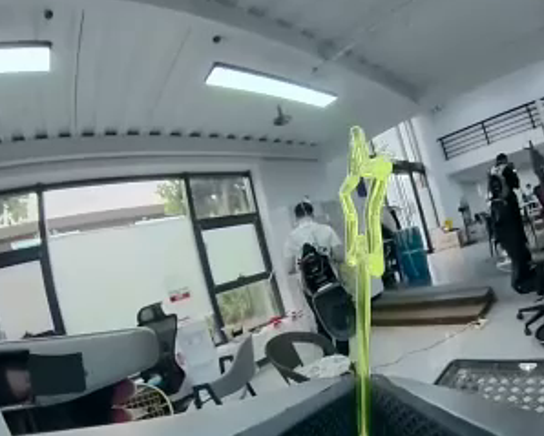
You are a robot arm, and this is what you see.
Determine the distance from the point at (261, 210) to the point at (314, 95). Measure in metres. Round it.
Approximately 2.0 meters
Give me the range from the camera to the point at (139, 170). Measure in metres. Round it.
Approximately 3.3 meters
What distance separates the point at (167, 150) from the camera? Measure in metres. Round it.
Approximately 3.2 meters
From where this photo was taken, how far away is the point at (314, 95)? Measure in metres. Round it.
Approximately 2.4 meters
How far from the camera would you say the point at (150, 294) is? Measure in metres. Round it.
Approximately 3.2 meters
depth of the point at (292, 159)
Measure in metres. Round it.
Approximately 4.4 meters
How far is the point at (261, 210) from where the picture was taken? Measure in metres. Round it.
Approximately 4.0 meters
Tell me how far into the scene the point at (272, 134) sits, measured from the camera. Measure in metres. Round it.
Approximately 3.8 meters
